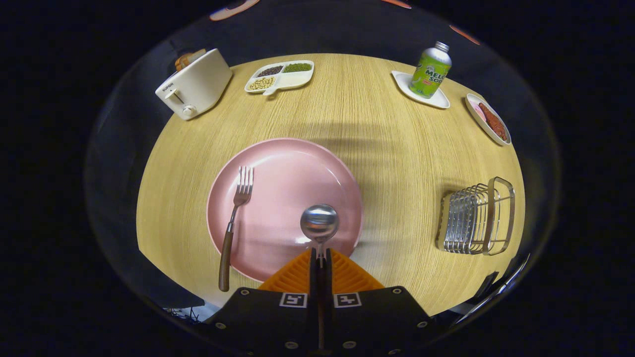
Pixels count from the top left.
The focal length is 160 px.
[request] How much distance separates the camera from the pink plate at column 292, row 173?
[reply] ~227 millimeters
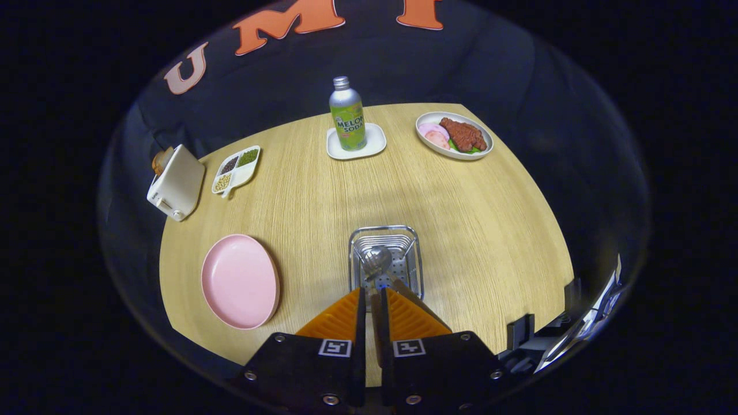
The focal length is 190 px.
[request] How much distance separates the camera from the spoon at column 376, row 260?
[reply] ~266 millimeters
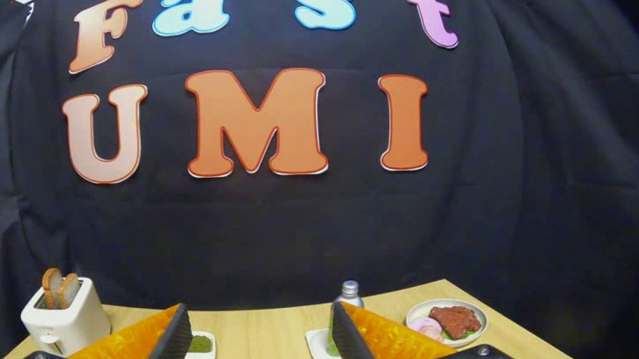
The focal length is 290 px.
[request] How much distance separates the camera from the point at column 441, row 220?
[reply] ~864 millimeters
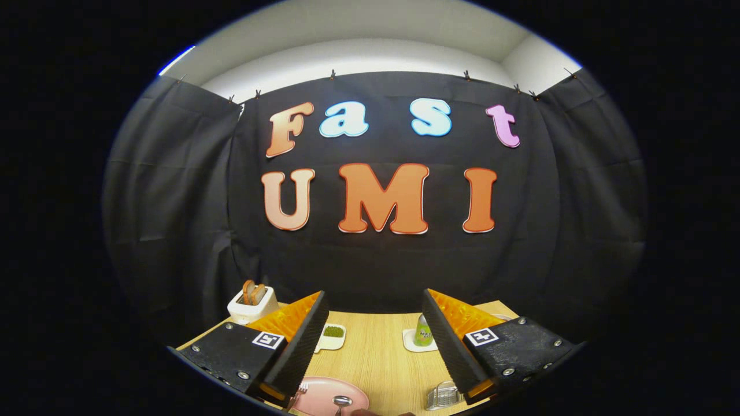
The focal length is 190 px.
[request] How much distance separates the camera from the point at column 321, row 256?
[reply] ~797 millimeters
